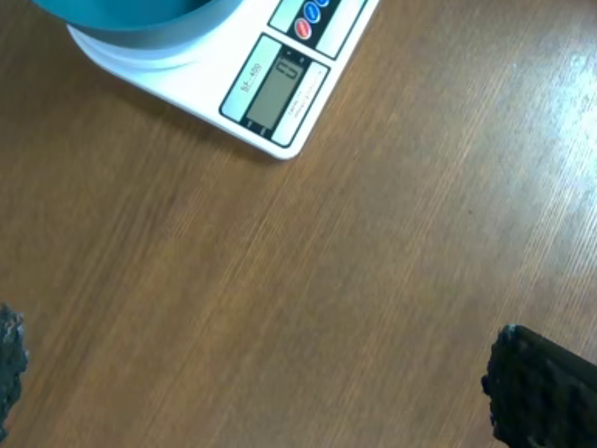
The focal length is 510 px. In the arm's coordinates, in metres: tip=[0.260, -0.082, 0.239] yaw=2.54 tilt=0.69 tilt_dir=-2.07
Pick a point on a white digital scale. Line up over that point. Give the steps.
White digital scale: at (251, 76)
Spot straight below the gripper: (292, 305)
Offset right in the picture ≈ -0.027 m
Offset up in the picture ≈ 0.155 m
Picture right, in the arm's axes = (cos(yaw), sin(yaw)) = (cos(2.54), sin(2.54)) = (-0.824, 0.566)
Picture up, in the arm's axes = (-sin(yaw), cos(yaw)) = (-0.566, -0.824)
Move = offset right × picture right + offset up × picture up = -0.027 × (-0.824, 0.566) + 0.155 × (-0.566, -0.824) = (-0.065, -0.143) m
Target = tip + move = (0.260, -0.082) + (-0.065, -0.143) = (0.195, -0.225) m
Length of the move = √((-0.065)² + (-0.143)²) = 0.157 m
Lined up before moving (within 0.02 m)? 0.157 ≥ 0.02, so no
